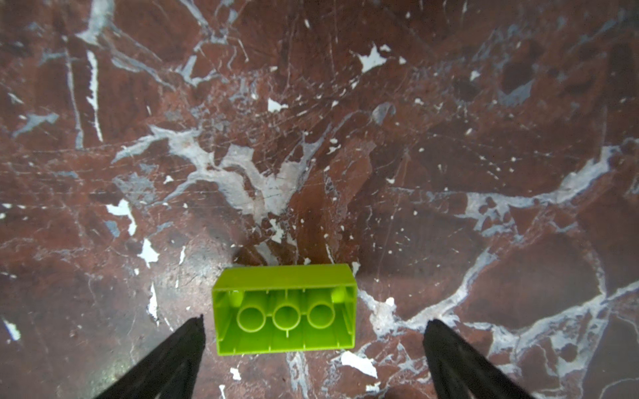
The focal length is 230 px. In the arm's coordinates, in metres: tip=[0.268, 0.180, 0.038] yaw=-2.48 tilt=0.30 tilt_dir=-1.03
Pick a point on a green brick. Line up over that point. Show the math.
Green brick: at (285, 309)
Going straight down, the gripper lands at: (307, 313)
Gap right in the image ≈ -0.010 m
Gap up in the image ≈ 0.000 m
Image right, in the arm's axes = (cos(yaw), sin(yaw)) = (cos(-2.48), sin(-2.48)) = (-0.789, -0.614)
Image up, in the arm's axes = (-sin(yaw), cos(yaw)) = (0.614, -0.789)
Move = gap right * image right + gap up * image up = -0.010 * (-0.789, -0.614) + 0.000 * (0.614, -0.789) = (0.008, 0.006) m
Goal = tip + move = (0.268, 0.180) + (0.008, 0.006) = (0.276, 0.186) m
Length of the move = sqrt(0.008^2 + 0.006^2) = 0.010 m
Lined up before the move (within 0.02 m)? 0.010 < 0.02, so yes
